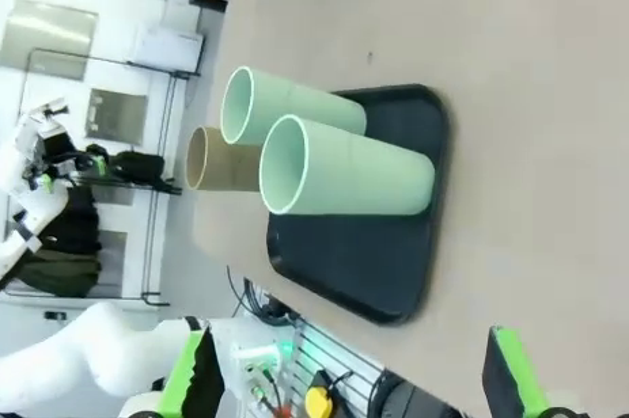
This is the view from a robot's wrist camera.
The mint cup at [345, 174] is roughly 3 in across.
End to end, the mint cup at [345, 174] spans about 7 in.
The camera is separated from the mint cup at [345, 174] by 16 in.
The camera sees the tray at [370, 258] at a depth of 22 in.
